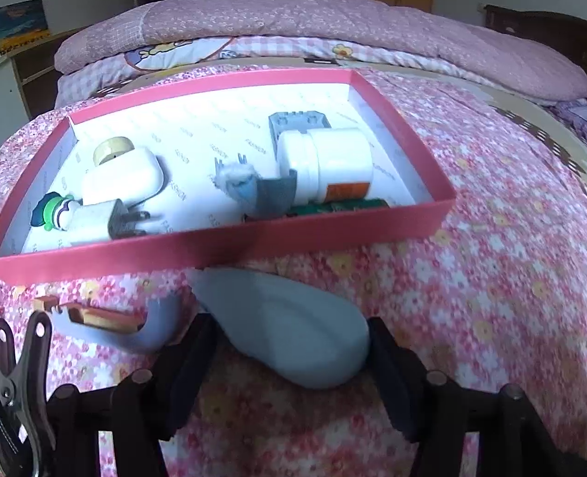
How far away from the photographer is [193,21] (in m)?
0.472

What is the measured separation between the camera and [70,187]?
167 mm

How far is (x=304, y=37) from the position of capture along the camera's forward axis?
1.792 feet

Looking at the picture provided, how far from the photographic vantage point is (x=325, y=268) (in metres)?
0.137

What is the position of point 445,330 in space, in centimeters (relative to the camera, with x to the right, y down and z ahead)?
(7.5, 4.4, 11.9)

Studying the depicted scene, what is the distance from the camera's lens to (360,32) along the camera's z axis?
1.743 feet

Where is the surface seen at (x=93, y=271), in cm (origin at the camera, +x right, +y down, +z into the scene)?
(-10.4, 1.6, 12.0)

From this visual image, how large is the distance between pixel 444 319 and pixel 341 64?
1.950ft

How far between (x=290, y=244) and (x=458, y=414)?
0.319ft

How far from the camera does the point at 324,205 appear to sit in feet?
0.472

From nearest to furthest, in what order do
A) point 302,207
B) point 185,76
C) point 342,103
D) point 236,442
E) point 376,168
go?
1. point 236,442
2. point 302,207
3. point 376,168
4. point 342,103
5. point 185,76

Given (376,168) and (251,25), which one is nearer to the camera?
(376,168)

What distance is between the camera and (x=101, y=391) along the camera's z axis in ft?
0.208

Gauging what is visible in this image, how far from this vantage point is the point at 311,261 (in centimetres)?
13.9

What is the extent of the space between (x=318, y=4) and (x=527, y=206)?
25.31 inches

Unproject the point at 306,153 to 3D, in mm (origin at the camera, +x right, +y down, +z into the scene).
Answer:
(6, -40, 129)

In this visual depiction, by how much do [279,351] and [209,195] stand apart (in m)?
0.102

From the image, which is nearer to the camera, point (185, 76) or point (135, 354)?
point (135, 354)

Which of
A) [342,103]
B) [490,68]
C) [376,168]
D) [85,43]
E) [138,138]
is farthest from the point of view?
[490,68]

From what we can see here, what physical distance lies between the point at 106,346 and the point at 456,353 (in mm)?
168

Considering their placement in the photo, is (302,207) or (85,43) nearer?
(302,207)

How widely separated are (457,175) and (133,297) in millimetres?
233

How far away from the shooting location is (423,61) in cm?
59.0
